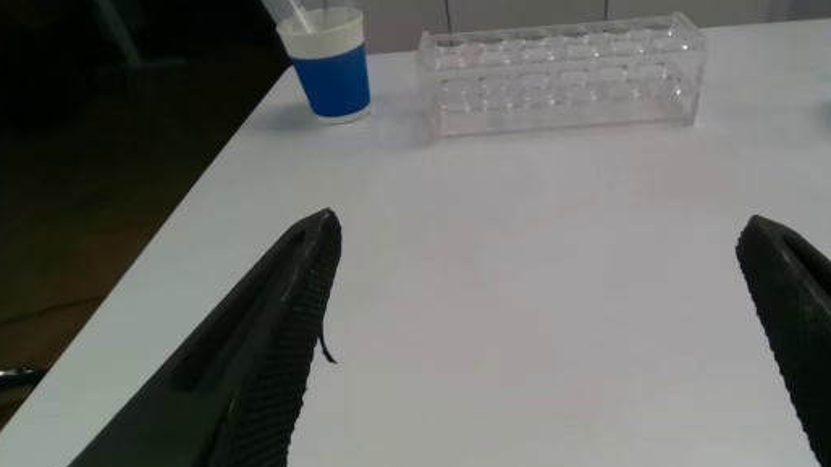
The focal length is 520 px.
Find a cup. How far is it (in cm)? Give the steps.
Pixel: (325, 50)
Endpoints: (319, 9), (329, 122)
Size in the image = sqrt((329 - 319)**2 + (122 - 9)**2) = 113 px
True size ~ 10.7 cm
Distance from the camera = focal length * true size / size in the image = 520 * 10.7 / 113 = 49.2 cm
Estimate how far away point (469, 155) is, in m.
0.45
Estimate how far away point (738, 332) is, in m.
0.28
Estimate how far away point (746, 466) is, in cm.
22.8
